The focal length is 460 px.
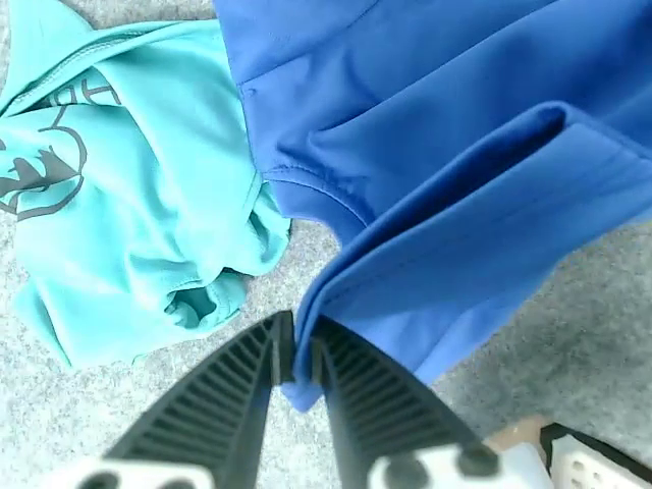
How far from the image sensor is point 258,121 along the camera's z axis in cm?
22.1

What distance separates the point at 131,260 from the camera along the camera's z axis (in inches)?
9.00

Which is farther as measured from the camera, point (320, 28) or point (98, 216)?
point (98, 216)

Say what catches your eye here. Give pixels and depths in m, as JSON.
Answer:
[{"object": "crumpled teal shirt", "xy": [132, 223], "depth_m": 0.229}, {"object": "blue shirt", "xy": [439, 154], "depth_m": 0.202}, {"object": "grey table", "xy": [571, 336], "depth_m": 0.229}]

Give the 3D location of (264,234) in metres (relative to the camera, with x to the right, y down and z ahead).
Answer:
(-0.031, -0.006, 0.238)

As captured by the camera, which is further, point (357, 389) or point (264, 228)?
point (264, 228)

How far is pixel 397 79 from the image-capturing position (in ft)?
0.699

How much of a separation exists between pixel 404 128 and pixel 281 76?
64 millimetres

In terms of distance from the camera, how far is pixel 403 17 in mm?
210

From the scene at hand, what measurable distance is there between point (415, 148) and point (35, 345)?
26.0 cm

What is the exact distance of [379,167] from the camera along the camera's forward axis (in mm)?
206

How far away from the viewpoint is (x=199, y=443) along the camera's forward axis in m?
0.083

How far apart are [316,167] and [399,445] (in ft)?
0.478

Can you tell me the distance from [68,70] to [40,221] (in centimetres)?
7.2

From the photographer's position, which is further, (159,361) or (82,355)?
(159,361)

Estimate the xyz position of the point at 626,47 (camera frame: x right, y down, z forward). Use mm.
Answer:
(122, -80, 186)

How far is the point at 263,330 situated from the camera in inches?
4.71

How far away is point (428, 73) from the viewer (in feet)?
0.687
